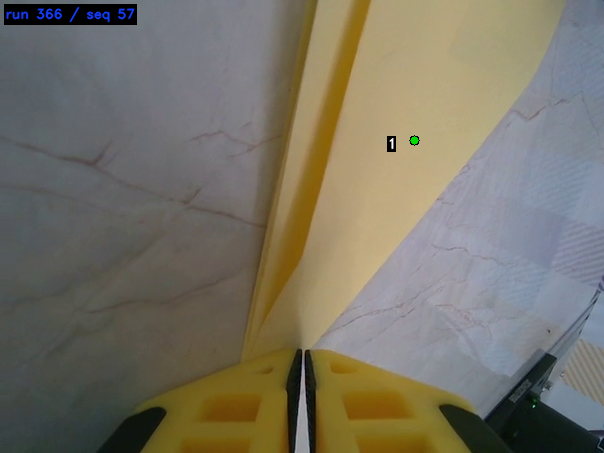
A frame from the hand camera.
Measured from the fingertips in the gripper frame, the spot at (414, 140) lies 29 millimeters to the right, 51 millimeters up and 26 millimeters forward.
